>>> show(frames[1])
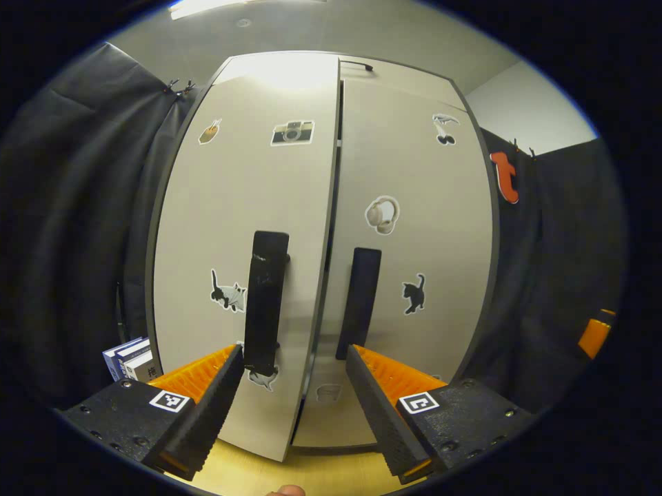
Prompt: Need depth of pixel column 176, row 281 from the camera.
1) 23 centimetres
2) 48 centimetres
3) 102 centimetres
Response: 1

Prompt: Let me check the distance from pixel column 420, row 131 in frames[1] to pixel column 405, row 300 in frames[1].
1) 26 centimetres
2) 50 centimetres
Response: 1

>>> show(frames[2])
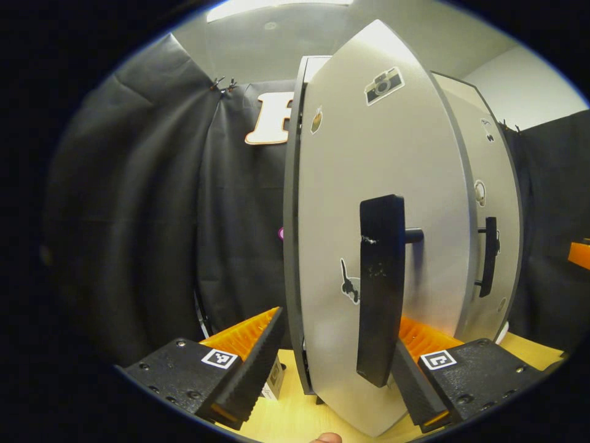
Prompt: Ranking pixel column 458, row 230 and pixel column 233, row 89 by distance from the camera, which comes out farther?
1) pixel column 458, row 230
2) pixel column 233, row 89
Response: 2

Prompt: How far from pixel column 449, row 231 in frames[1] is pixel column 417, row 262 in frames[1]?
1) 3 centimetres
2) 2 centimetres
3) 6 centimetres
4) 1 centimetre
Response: 3

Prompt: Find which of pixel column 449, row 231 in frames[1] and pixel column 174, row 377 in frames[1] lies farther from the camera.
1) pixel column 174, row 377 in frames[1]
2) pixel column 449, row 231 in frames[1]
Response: 2

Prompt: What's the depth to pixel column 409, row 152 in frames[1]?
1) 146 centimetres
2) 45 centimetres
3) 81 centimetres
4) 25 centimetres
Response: 4

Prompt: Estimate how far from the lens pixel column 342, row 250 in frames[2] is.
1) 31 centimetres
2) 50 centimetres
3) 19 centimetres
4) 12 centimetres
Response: 3

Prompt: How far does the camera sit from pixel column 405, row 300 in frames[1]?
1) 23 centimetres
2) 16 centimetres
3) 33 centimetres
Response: 1

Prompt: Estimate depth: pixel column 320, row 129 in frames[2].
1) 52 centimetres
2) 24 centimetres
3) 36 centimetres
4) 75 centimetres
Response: 2

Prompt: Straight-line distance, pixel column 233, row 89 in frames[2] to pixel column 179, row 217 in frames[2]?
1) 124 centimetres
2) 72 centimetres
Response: 2

